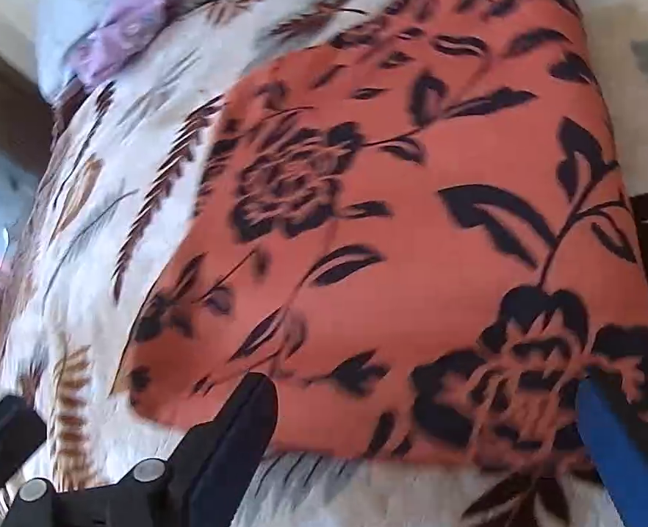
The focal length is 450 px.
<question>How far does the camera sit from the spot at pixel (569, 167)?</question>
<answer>13.9 centimeters</answer>
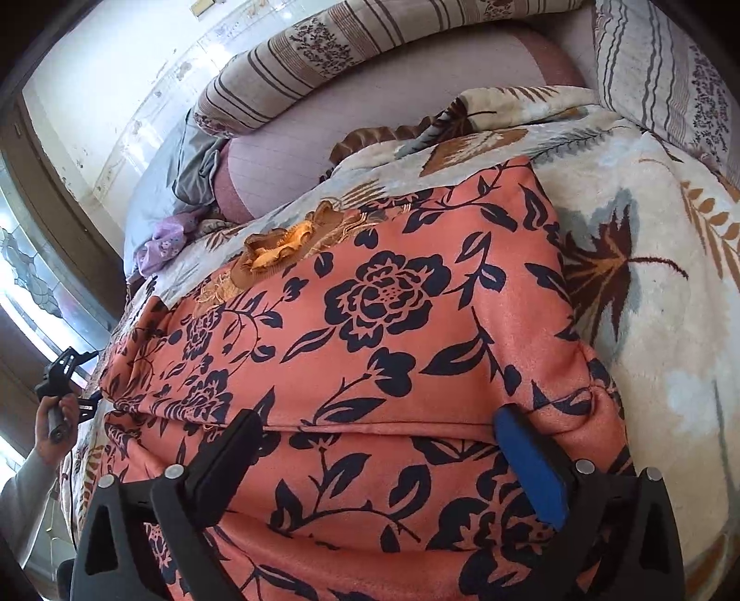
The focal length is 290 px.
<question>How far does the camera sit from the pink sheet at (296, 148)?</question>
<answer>41.9 centimeters</answer>
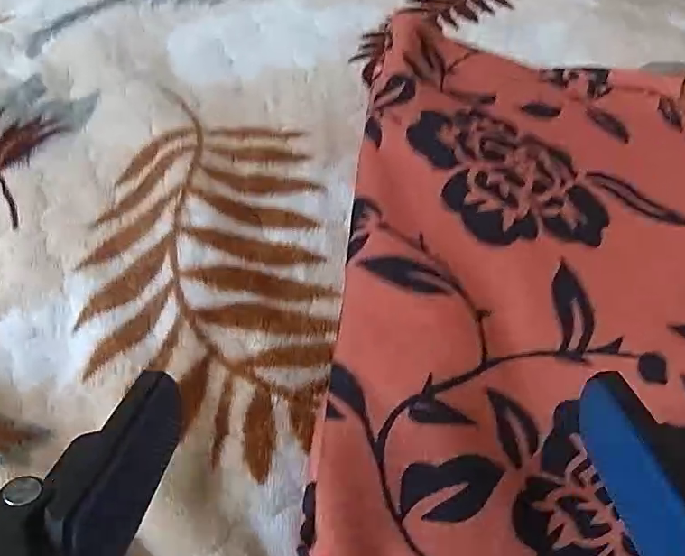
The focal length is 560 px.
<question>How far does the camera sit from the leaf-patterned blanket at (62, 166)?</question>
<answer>22.4 centimeters</answer>
